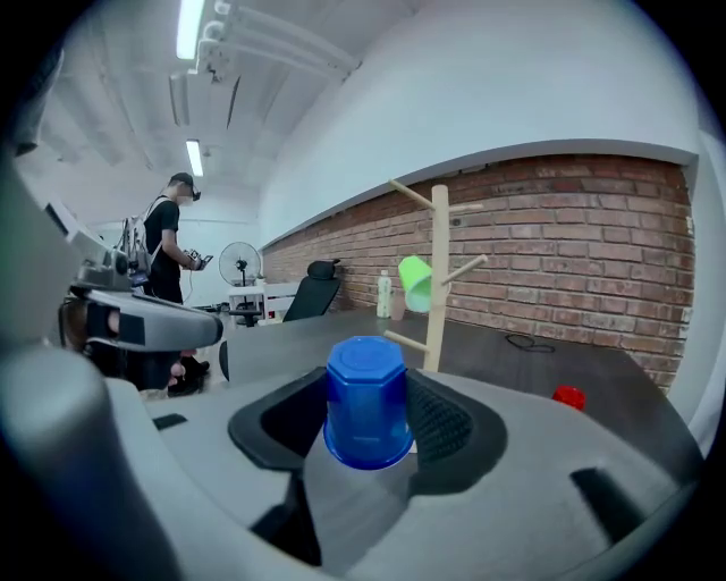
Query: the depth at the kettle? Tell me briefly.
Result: There isn't a kettle in this view.
